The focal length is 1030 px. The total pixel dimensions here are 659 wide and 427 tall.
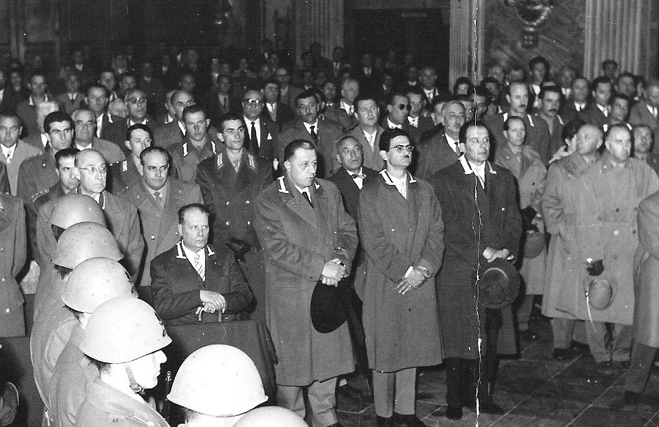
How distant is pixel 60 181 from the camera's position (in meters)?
7.30

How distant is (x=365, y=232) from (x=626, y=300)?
7.58ft

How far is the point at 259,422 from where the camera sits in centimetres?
282

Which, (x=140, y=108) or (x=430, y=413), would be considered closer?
(x=430, y=413)

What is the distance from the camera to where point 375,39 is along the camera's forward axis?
1980 centimetres

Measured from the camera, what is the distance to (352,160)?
24.9 feet

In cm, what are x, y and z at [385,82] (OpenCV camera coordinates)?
(91, -212, 1668)

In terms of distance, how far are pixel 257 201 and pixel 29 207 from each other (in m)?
1.84

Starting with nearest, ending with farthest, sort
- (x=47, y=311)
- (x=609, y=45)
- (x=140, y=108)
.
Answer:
(x=47, y=311), (x=140, y=108), (x=609, y=45)

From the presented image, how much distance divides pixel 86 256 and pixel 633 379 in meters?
3.99

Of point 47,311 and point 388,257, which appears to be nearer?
point 47,311

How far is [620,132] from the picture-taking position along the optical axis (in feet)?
25.2

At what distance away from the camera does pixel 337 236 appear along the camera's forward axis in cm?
662

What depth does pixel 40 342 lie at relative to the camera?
4858mm

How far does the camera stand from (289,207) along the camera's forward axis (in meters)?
6.52

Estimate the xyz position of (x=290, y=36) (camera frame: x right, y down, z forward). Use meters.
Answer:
(-0.78, -3.57, 20.72)

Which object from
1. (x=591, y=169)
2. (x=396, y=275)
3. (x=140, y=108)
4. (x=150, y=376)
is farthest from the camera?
(x=140, y=108)

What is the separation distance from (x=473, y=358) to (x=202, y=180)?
2.53m

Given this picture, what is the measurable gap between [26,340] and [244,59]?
1379cm

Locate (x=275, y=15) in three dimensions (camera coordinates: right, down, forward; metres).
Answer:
(-1.11, -4.04, 21.02)

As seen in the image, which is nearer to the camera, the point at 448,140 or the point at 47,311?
the point at 47,311

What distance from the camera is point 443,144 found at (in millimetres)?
8374

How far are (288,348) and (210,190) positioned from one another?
1.76 m
